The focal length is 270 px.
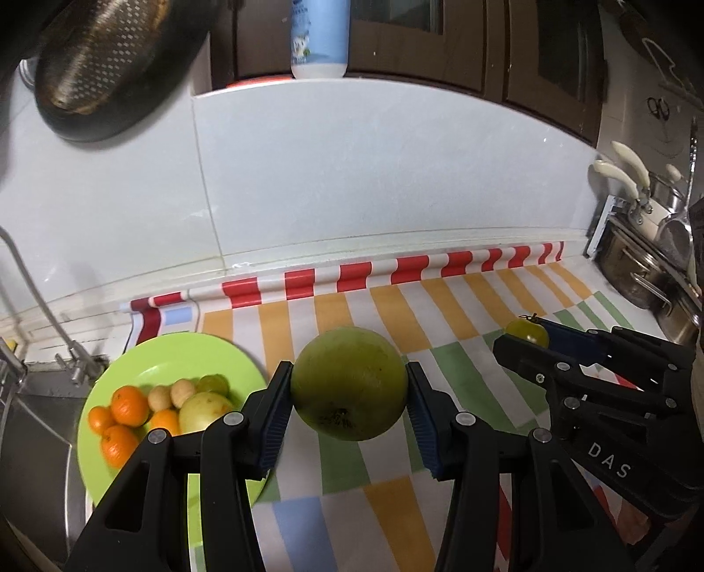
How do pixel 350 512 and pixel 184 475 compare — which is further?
pixel 350 512

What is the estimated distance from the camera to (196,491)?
14.4cm

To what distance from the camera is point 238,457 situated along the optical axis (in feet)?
0.206

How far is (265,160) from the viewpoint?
233 mm

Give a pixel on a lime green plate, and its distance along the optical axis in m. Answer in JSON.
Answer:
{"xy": [176, 357], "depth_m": 0.236}

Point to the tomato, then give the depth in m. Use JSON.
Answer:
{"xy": [526, 331], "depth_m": 0.131}

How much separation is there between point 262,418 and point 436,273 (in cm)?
32.4

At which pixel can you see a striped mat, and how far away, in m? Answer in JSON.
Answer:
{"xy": [440, 308], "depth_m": 0.314}

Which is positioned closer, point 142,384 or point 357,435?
point 357,435

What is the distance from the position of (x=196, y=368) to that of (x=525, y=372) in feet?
0.881

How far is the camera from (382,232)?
1.060 ft

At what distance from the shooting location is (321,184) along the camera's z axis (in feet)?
0.869

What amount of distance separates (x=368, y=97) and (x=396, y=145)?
0.062 metres

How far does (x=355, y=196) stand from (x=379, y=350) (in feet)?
0.746

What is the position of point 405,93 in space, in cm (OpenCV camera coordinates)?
(5.8, -21.1, 21.4)

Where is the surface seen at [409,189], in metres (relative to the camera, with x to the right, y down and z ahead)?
(0.071, -0.128, 0.293)

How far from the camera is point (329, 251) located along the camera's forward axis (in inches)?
12.62

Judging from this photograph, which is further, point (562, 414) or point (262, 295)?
point (262, 295)

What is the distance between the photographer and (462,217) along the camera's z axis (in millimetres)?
335

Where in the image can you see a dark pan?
[101, 65]

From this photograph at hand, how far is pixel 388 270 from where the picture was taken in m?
0.324

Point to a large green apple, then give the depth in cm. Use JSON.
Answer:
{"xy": [349, 384], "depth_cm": 9.1}
